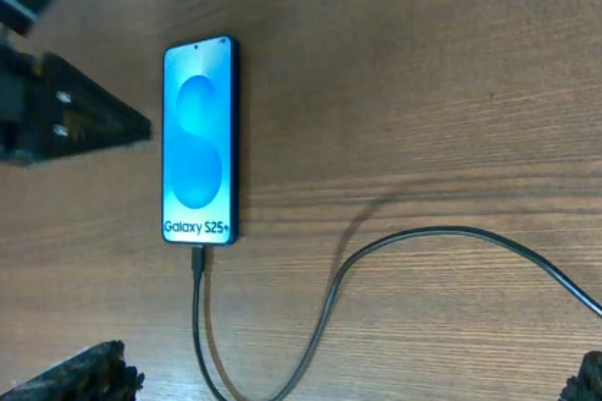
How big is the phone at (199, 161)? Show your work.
True span ≈ 15.6 cm
Edges: (199, 42), (199, 243)
Apparent span = 243 - 42 = 201 px
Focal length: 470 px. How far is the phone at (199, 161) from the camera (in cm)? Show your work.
Depth = focal length × true span / apparent span = 470 × 15.6 / 201 = 36.5 cm
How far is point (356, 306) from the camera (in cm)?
31.0
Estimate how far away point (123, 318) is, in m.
0.41
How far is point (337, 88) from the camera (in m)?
0.32
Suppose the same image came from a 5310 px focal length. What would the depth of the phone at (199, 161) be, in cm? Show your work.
Depth = focal length × true span / apparent span = 5310 × 15.6 / 201 = 412.1 cm
